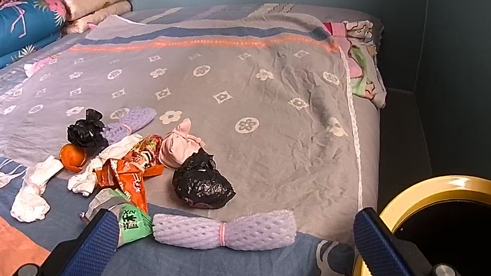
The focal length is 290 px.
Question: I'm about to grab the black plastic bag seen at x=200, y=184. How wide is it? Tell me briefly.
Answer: Something like 57 millimeters.

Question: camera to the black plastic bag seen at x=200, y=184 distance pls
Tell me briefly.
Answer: The black plastic bag seen at x=200, y=184 sits about 338 millimeters away.

